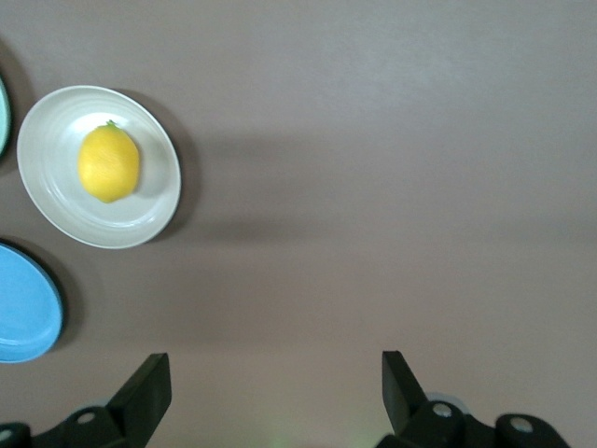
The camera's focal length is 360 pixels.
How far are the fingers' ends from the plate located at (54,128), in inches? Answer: 17.0
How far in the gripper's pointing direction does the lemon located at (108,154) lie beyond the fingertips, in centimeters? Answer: 24.0
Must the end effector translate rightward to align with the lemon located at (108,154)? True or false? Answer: false
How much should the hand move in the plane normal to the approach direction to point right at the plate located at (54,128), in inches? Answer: left: 11.2, then up: 5.7
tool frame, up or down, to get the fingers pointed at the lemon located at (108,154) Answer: up
